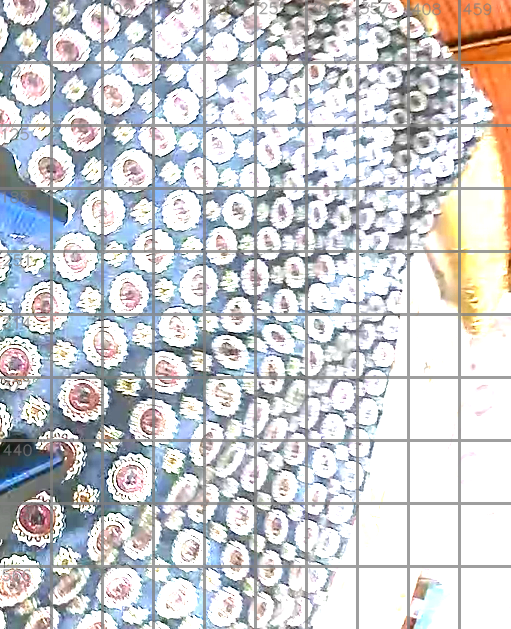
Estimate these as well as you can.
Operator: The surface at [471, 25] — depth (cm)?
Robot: Maybe 86 centimetres.
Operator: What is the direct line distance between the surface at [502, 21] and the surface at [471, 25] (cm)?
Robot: I get 8 centimetres.
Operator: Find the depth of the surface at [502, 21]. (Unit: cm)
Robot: It's roughly 81 centimetres from the lens.
